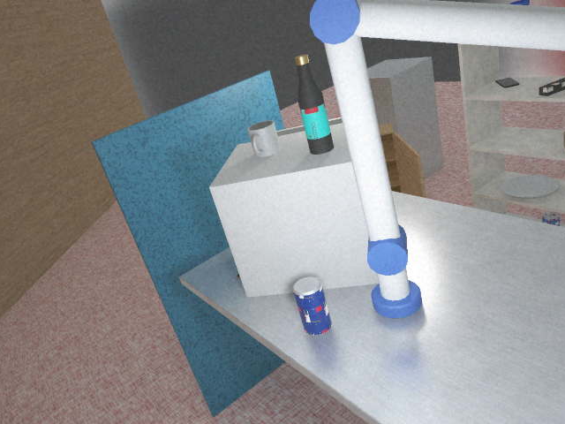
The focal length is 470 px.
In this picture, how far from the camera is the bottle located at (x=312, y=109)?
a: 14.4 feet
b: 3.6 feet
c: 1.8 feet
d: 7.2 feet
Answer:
b
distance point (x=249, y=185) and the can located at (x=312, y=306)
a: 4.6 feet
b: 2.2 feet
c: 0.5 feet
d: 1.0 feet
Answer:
d
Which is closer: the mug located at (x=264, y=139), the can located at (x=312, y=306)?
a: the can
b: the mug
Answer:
a
